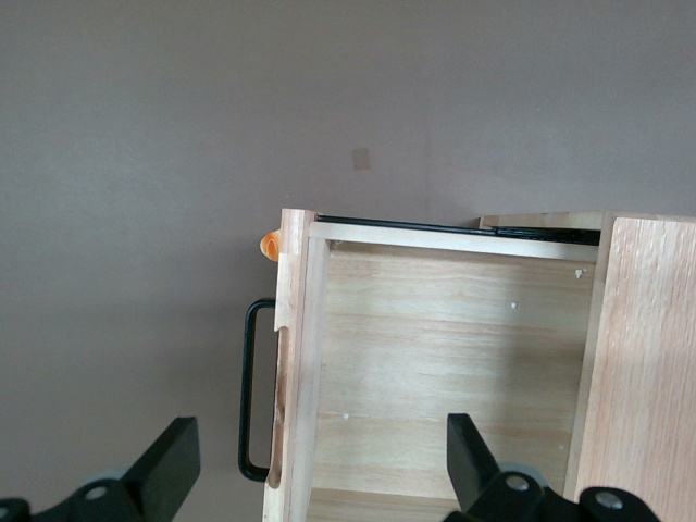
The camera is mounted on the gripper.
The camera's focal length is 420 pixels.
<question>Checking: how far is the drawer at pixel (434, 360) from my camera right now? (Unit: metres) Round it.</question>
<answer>I'd say 0.41 m.</answer>
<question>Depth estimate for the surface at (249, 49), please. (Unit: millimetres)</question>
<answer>591 mm from the camera.</answer>
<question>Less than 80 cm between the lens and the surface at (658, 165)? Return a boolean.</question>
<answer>true</answer>
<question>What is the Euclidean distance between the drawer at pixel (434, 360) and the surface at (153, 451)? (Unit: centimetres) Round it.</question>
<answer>That's roughly 33 cm.</answer>
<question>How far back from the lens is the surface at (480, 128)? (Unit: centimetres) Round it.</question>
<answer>That's 60 cm.</answer>
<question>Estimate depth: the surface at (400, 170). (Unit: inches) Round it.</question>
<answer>Roughly 24 in from the viewpoint.</answer>
